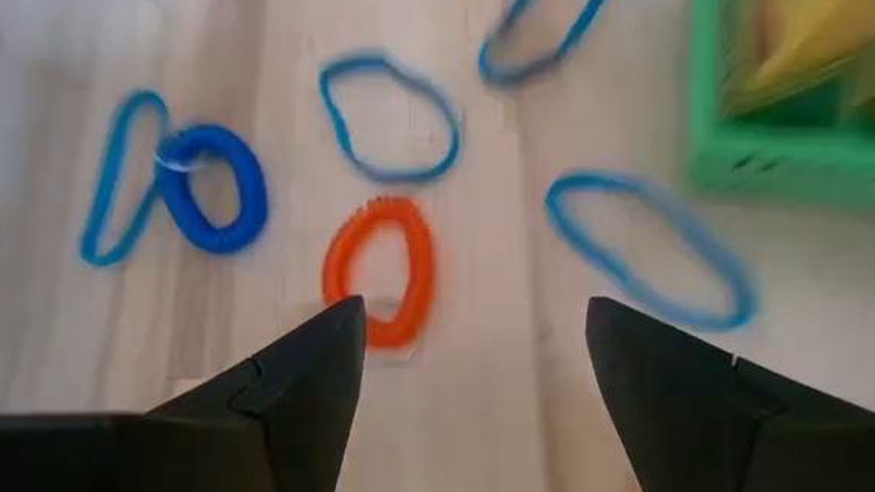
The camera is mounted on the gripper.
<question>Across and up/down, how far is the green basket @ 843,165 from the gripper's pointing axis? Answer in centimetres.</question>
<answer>9.5 cm to the right, 3.0 cm up</answer>
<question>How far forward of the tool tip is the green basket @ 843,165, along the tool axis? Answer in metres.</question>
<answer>approx. 0.028 m</answer>
